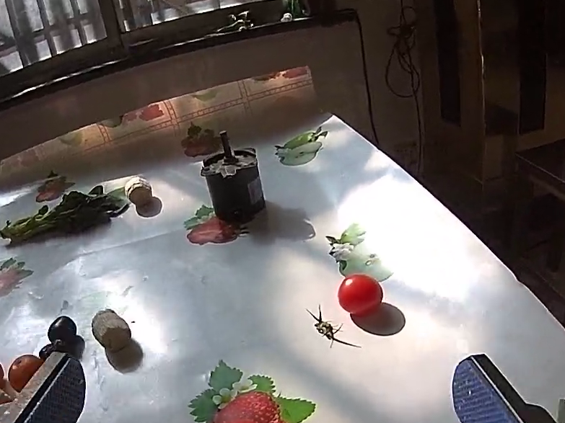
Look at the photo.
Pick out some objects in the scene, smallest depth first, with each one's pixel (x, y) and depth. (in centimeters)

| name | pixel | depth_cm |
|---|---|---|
| red tomato | [22, 370] | 28.7 |
| red tomato | [358, 295] | 30.5 |

